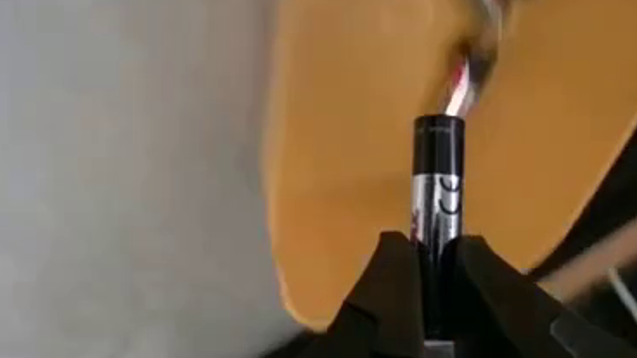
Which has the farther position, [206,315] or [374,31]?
[206,315]

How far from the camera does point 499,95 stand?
205 millimetres

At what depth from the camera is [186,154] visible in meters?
0.189

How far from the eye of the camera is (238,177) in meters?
0.203

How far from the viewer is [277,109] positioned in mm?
188

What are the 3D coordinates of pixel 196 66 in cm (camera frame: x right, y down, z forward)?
(-3.5, -3.3, 17.0)

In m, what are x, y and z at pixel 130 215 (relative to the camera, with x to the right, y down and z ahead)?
(-0.062, 0.012, 0.198)

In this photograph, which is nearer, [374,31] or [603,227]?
[374,31]

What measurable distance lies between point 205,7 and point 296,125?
50 millimetres

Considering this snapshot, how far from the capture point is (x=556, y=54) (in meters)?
0.180

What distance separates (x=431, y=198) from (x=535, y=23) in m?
0.113

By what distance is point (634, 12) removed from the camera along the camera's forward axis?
0.504 feet

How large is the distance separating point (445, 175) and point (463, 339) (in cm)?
3.0

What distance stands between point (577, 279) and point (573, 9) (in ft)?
0.804

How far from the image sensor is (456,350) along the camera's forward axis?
9.5 centimetres

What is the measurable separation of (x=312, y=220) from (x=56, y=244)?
8.3cm

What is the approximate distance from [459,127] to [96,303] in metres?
0.166

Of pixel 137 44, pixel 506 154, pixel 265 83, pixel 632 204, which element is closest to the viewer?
pixel 137 44

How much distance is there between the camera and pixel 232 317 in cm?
25.6

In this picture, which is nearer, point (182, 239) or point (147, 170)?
point (147, 170)

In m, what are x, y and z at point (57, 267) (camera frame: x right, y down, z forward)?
(-0.086, 0.030, 0.202)

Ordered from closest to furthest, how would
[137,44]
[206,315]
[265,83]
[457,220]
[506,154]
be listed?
1. [457,220]
2. [137,44]
3. [265,83]
4. [506,154]
5. [206,315]

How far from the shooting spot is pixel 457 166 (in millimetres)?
106
